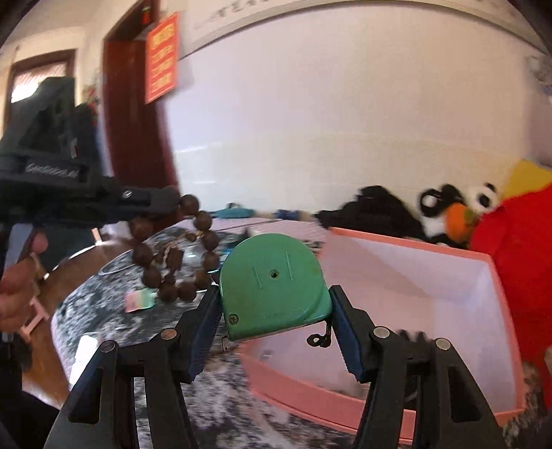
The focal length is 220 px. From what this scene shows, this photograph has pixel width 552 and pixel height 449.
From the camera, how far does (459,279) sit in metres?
0.322

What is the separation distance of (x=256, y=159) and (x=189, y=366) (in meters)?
0.891

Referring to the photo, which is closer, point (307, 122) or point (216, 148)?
point (307, 122)

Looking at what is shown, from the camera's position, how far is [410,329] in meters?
0.314

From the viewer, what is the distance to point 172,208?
163 mm

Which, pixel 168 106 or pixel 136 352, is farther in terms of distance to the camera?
pixel 168 106

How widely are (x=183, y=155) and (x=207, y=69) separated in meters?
0.473

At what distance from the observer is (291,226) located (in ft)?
2.560

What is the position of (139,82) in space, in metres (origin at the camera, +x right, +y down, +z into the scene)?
(-0.962, -1.026, 1.107)

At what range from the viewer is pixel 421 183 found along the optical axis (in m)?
0.636

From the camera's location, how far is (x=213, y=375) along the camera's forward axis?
11.11 inches

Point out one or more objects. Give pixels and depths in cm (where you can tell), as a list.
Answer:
- green tape measure (275, 280): 10.5 cm
- bracelet (172, 258)

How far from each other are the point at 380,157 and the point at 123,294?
0.905m

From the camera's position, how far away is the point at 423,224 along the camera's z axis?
58.3 centimetres

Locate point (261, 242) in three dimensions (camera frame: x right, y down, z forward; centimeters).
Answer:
(-0.8, 0.9, 11.5)

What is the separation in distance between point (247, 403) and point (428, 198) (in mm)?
645

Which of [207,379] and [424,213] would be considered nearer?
[207,379]

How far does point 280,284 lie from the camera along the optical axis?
0.104 meters
